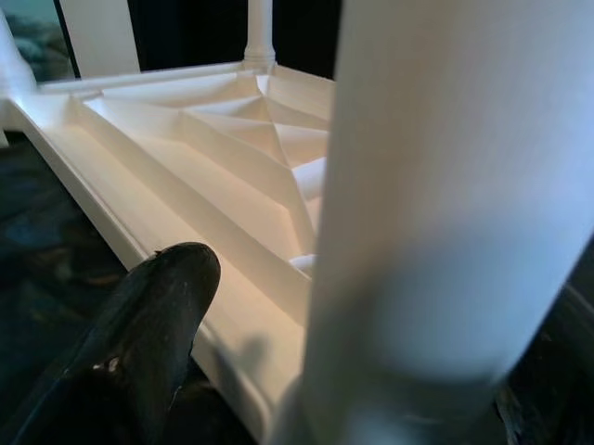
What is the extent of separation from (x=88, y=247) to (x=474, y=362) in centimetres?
21.7

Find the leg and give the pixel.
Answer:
[445, 203]

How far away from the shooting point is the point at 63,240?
0.732ft

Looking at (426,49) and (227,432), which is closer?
(426,49)

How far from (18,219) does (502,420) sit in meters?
0.279

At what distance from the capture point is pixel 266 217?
22.5 cm

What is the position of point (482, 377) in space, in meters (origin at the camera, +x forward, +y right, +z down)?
(0.062, 0.031, 0.027)

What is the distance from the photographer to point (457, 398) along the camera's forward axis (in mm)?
63

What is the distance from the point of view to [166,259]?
8.0 cm

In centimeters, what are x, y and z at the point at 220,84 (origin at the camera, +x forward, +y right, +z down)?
(48.1, -9.8, -17.2)

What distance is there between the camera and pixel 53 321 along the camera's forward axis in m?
0.170

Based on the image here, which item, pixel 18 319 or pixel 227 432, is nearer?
pixel 227 432

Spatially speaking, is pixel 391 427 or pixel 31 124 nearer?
pixel 391 427

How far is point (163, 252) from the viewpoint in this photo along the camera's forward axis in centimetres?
8.4

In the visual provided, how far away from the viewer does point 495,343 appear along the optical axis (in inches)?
2.34

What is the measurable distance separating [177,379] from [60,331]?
123 mm

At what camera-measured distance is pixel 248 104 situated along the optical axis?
0.416 metres

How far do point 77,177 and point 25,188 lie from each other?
0.072m
